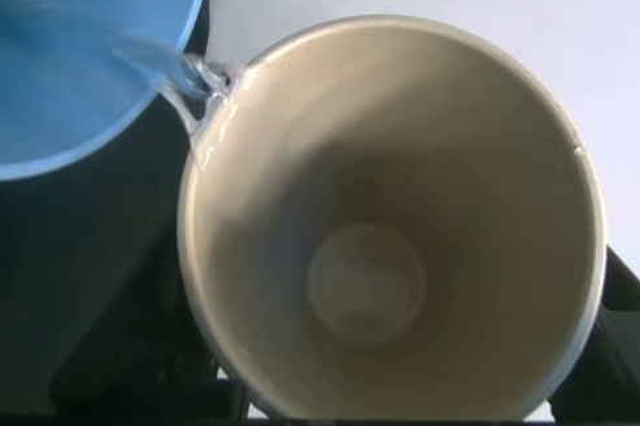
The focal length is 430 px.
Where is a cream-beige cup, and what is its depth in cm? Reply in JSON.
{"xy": [475, 189], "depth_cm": 11.0}
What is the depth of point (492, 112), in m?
0.09
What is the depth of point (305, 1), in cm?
28.7
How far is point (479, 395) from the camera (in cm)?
8.2
